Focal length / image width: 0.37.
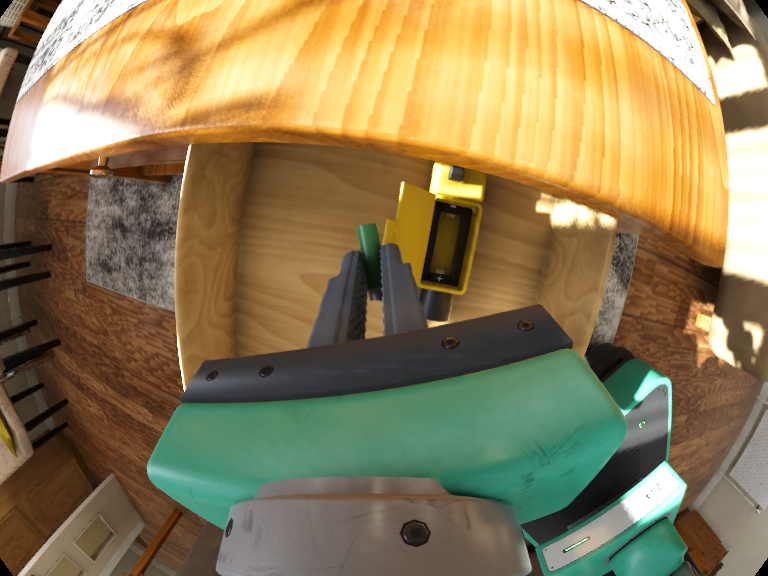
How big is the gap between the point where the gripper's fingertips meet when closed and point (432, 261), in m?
0.12

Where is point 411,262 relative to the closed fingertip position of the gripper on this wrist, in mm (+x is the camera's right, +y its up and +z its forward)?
(30, 6, 55)

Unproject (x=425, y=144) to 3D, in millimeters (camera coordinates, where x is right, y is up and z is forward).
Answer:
(18, 61, 108)

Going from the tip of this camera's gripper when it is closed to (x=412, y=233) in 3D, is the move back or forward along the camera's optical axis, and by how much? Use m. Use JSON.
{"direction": "forward", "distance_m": 0.045}

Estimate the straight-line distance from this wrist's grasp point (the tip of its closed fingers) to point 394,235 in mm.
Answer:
42

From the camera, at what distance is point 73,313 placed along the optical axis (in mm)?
678

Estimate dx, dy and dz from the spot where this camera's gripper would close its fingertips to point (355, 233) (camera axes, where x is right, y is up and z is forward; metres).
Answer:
(-0.024, 0.042, 0.109)

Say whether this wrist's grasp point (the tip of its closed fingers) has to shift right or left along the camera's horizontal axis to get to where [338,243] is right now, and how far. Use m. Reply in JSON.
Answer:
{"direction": "left", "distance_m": 0.042}

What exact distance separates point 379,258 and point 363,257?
0.034ft

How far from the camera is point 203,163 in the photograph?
7.81 inches

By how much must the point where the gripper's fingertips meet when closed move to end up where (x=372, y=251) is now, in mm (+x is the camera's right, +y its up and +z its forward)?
(-1, 7, -9)

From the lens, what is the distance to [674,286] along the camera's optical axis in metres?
0.56

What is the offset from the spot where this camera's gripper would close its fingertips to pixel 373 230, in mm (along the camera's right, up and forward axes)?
(0, 21, -8)

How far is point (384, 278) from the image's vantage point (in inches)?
5.30

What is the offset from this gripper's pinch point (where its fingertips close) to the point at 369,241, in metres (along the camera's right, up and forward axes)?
(-0.003, 0.014, -0.009)

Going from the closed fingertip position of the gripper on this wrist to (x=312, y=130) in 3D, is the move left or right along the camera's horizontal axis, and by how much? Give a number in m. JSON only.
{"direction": "left", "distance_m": 0.025}

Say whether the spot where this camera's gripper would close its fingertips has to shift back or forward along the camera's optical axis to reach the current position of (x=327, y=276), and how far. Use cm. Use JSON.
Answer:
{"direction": "forward", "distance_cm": 11.9}

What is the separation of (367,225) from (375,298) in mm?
46

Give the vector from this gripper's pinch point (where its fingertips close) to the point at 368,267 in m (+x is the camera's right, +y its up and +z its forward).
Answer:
(-0.003, -0.003, -0.007)
